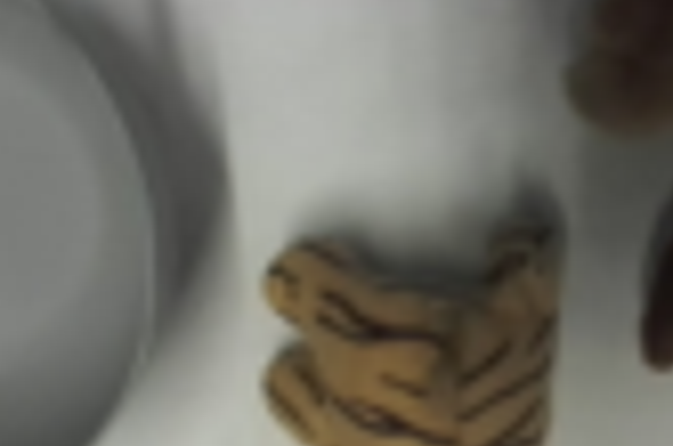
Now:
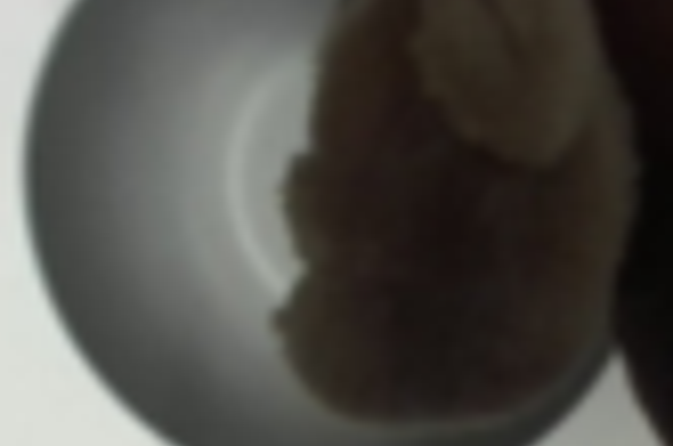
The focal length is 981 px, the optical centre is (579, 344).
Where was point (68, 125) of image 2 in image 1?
out of view
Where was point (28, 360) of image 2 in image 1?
out of view
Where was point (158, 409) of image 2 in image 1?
out of view
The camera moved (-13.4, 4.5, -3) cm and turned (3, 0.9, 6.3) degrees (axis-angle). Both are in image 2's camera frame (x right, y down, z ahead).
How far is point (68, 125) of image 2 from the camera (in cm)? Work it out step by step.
Match in image 1: out of view, so can't triangulate
Depth by eye ≈ 28.0 cm
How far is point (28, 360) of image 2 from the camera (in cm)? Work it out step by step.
Match in image 1: out of view, so can't triangulate
Depth by eye ≈ 34.6 cm
